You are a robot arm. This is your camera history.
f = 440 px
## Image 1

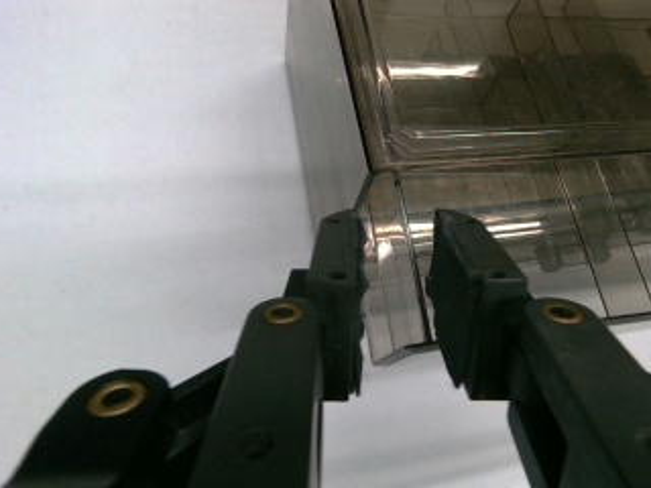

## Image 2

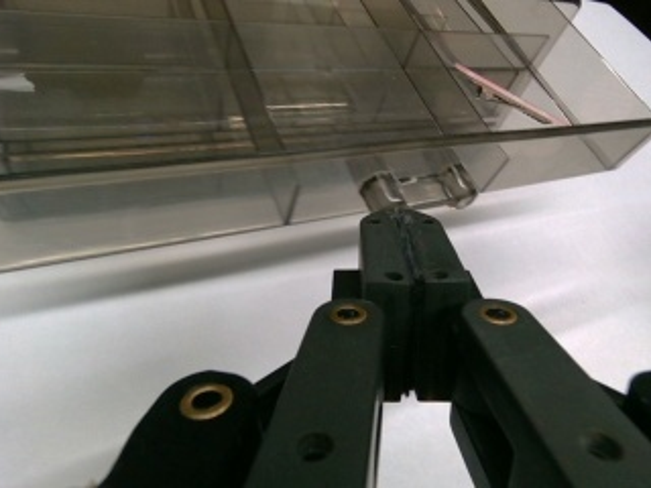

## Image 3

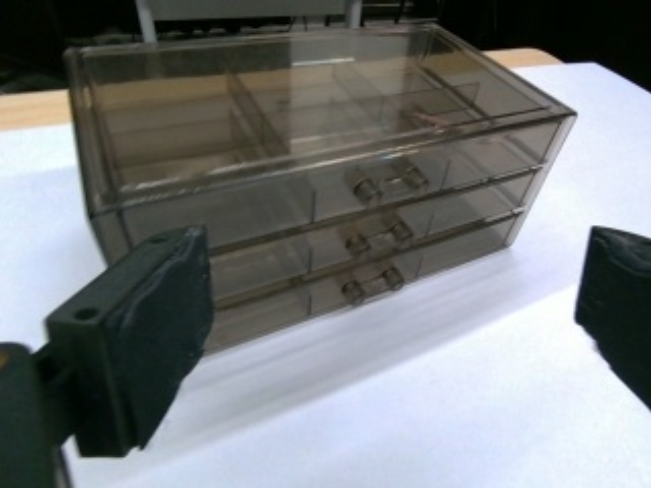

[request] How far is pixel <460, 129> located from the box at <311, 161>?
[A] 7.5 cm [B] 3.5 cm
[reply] [A] 7.5 cm
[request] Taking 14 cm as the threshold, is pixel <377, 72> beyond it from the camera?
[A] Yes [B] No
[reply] [A] Yes
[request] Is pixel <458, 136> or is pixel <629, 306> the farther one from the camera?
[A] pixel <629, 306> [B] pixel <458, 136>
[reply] [B] pixel <458, 136>
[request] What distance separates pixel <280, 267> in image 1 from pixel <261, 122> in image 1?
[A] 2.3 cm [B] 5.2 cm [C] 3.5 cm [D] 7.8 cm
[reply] [D] 7.8 cm
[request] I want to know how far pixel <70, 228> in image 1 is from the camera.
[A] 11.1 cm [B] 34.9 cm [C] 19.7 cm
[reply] [C] 19.7 cm
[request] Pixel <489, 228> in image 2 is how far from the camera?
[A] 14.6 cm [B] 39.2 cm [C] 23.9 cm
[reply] [C] 23.9 cm
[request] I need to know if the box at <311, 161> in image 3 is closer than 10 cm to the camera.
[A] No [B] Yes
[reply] [A] No
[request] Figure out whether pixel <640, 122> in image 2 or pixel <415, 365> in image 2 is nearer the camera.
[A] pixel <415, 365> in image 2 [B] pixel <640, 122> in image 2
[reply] [A] pixel <415, 365> in image 2
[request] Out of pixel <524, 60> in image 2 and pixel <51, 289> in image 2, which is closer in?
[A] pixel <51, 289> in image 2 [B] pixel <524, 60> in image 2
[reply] [A] pixel <51, 289> in image 2
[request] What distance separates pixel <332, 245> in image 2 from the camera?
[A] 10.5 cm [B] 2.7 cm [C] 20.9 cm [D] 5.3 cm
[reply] [C] 20.9 cm
